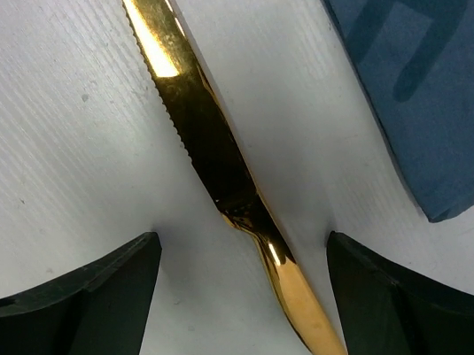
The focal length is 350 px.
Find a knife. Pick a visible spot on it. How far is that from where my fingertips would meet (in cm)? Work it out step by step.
Where the fingertips would meet: pixel (241, 237), depth ≈ 14.9 cm
Knife: pixel (201, 127), depth ≈ 12.6 cm
Ahead = object depth − fingertip depth = 12.6 − 14.9 = -2.3 cm
Right of the fingertips ≈ -1.4 cm
Down from the fingertips ≈ -4.2 cm
Total distance = √(ahead² + right² + down²) = √((-2.3)² + (-1.4)² + (-4.2)²) = 5.0 cm
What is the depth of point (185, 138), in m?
0.128
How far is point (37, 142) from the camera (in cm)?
13.2
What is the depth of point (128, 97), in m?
0.125
